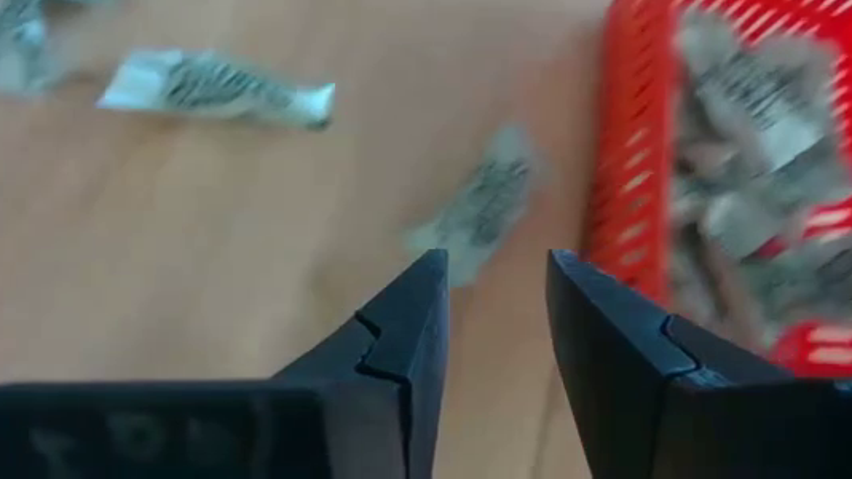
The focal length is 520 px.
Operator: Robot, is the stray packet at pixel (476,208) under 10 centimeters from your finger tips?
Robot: yes
